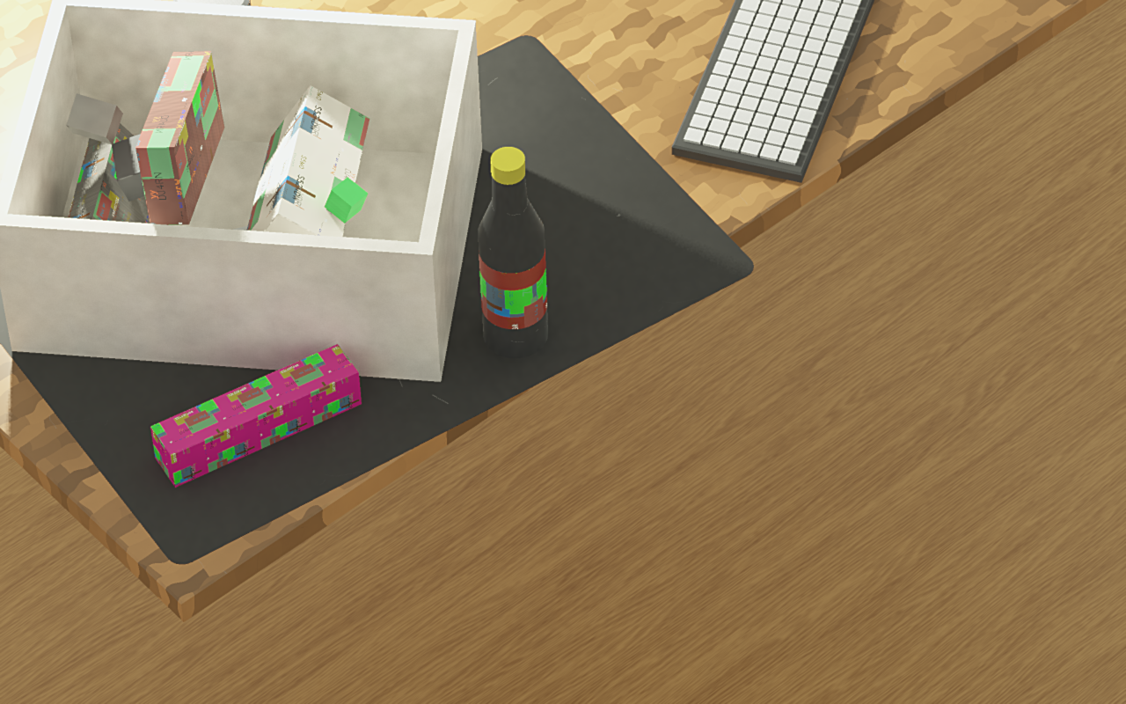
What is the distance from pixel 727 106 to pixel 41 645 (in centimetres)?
114.1

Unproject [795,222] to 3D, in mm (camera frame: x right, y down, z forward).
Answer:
(286, -159, 4969)

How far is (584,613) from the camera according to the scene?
4.571 m

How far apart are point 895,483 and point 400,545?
22.77 inches

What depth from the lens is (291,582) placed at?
15.126 feet

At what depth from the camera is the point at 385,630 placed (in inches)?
179.58

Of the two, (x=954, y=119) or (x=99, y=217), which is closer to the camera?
(x=99, y=217)

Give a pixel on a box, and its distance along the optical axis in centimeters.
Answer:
(180,138), 360.3 centimeters

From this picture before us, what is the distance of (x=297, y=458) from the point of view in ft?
11.952

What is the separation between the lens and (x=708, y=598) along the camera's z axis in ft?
15.031

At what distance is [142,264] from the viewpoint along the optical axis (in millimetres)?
3626

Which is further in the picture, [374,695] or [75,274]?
[374,695]

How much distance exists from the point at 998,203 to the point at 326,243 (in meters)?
1.586

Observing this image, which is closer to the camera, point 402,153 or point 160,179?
point 160,179

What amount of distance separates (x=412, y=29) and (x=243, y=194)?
24.1 centimetres

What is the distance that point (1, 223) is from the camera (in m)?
3.610

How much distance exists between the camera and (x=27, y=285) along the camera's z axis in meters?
3.666

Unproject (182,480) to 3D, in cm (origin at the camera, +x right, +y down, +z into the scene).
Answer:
(-34.1, 11.5, 362.1)
